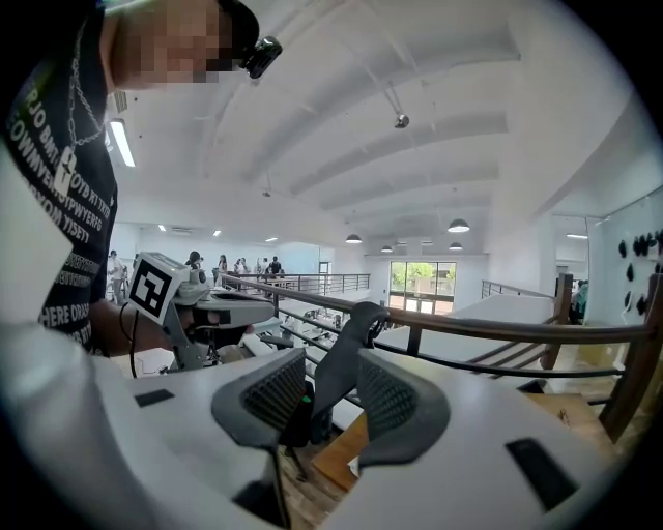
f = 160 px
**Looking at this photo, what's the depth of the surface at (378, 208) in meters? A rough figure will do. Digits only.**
5.0

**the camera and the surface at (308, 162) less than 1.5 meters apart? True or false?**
false

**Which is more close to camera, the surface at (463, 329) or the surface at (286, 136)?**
surface at (463, 329)

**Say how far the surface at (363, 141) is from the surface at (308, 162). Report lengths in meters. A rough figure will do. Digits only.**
1.3

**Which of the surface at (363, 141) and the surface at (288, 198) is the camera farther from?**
surface at (288, 198)

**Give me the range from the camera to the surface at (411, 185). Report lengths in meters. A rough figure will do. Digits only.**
3.6

